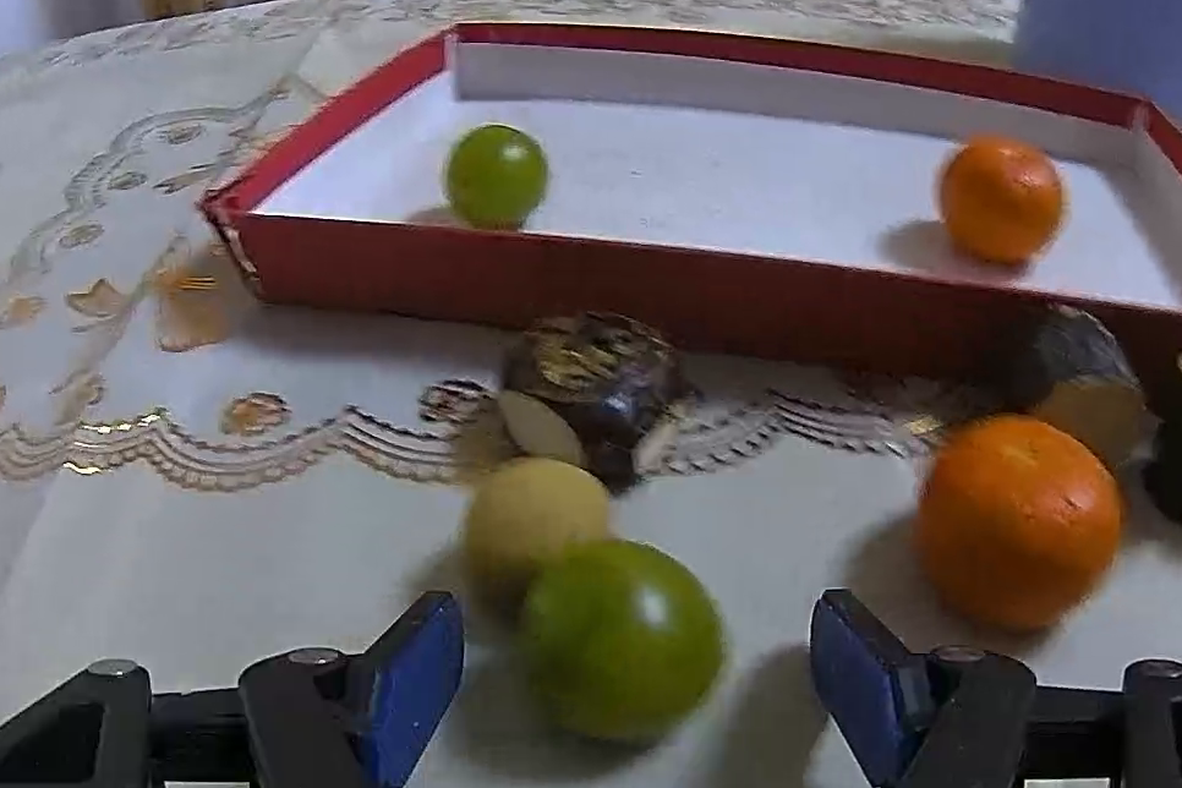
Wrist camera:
Does sliding the tray near (738, 197) across to the orange near (1016, 507) bring it closer to the camera or take it farther from the camera?
closer

The tray near (738, 197) doesn't move, so does the yellow-green fruit near (534, 513) have to travel farther from the camera or closer to the camera to get to it?
farther

Is the green fruit near (622, 628) too wide for the robot's fingers, which open to 10 millimetres? Answer yes or no.
yes

Going by the photo, to move the green fruit near (622, 628) to where the orange near (1016, 507) is, would you go right or left?
right

